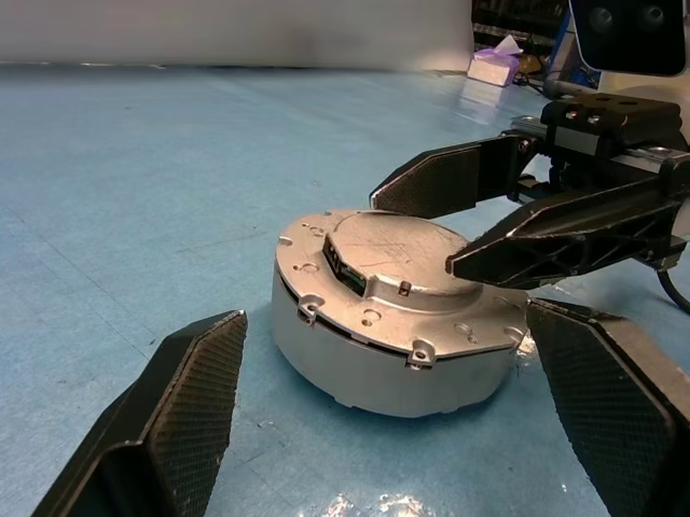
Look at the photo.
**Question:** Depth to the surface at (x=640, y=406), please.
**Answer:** 6.3 centimeters.

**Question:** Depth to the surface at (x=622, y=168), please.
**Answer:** 14.2 centimeters.

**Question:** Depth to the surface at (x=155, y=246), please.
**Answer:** 20.5 centimeters.

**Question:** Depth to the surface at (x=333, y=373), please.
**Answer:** 12.8 centimeters.

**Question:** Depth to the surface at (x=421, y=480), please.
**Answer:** 12.3 centimeters.

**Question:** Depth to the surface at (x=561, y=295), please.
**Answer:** 22.7 centimeters.

